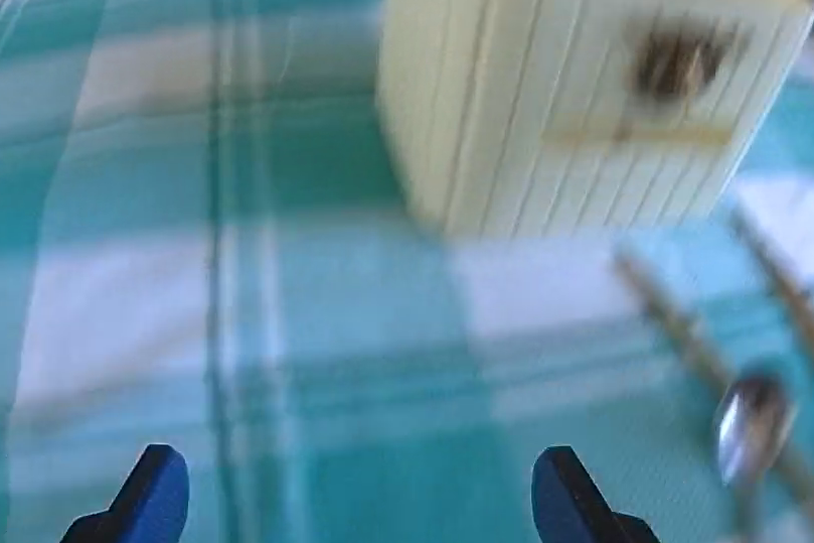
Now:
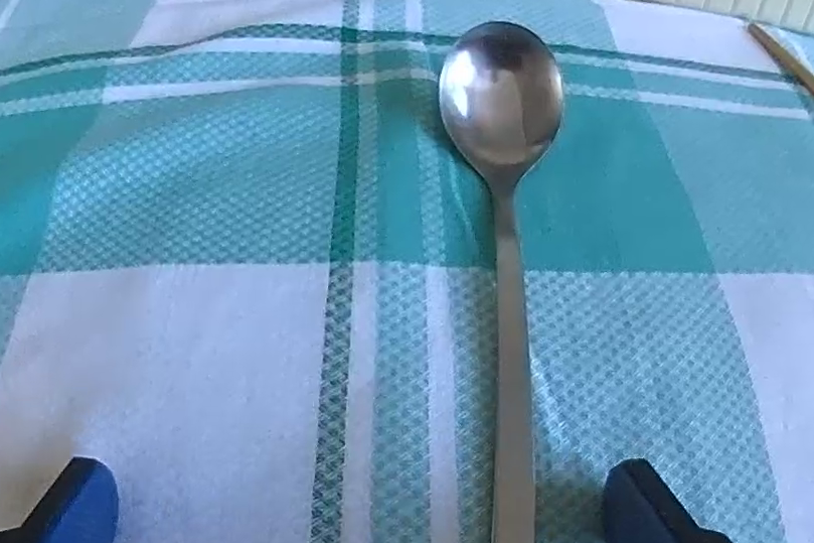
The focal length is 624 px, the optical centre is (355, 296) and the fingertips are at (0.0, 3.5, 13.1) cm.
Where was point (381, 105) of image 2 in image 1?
[256, 490]
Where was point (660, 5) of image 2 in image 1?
[524, 244]
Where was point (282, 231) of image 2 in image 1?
out of view
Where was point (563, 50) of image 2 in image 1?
[419, 375]
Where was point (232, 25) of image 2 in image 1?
[105, 375]
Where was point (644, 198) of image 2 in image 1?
out of view
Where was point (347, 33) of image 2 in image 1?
[214, 385]
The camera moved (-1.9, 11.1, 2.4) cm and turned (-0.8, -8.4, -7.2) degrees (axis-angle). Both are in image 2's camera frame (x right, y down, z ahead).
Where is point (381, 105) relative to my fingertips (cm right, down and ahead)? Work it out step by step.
In image 1: (256, 490)
Lens distortion: small
Corrected for the turn = (256, 490) rotated by (0.8, 8.4, 7.2) degrees = (326, 470)
Shift in y = 470 − 105 = 365 px
Pixels from centre = 470 − 296 = 174 px
Depth = (focal length × move down − pixels from centre × move ahead) / shift = (624 × 11.1 − 174 × 2.4) / 365 = (6926.4 − 417.6) / 365 = 6508.8 / 365 = 17.8 cm
Right of the camera ≈ 0.8 cm
Down from the camera ≈ -5.7 cm
From the fingertips = (right, down, depth) − fingertips = (0.8, -5.7, 17.8) − (0.0, 3.5, 13.1) = (0.8, -9.2, 4.7) cm
Between the fingers? no
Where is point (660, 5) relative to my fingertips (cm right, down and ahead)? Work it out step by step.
In image 1: (524, 244)
Lens distortion: too large to triangulate
Depth by eye ≈ 22.0 cm
Right of the camera ≈ 12.9 cm
Down from the camera ≈ -12.3 cm
From the fingertips = (right, down, depth) − fingertips = (12.9, -12.3, 22.0) − (0.0, 3.5, 13.1) = (12.9, -15.8, 8.9) cm
Between the fingers? no
